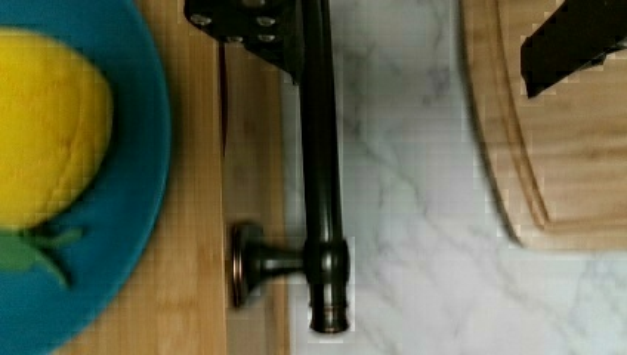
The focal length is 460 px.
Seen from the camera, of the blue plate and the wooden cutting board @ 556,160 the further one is the wooden cutting board.
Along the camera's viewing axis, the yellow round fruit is 0.18 m out.
